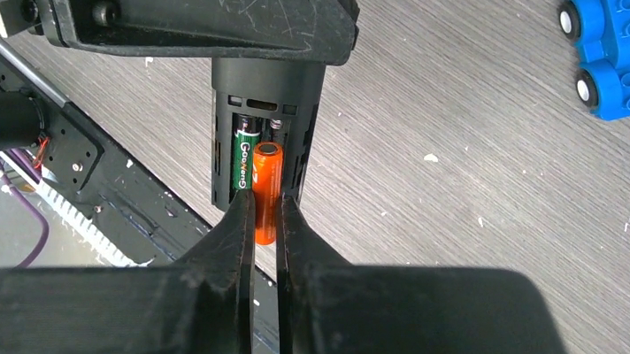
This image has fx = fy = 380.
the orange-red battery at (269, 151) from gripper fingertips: 2.2 centimetres.
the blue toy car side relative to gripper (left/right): Right.
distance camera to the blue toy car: 23.3 centimetres.
